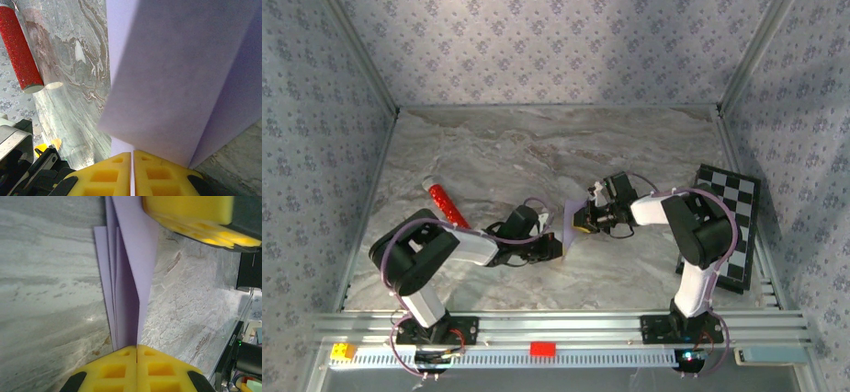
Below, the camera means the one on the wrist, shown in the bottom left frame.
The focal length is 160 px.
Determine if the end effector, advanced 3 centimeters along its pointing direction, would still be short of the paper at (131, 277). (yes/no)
no
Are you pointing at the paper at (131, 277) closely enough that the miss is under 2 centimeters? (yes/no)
no
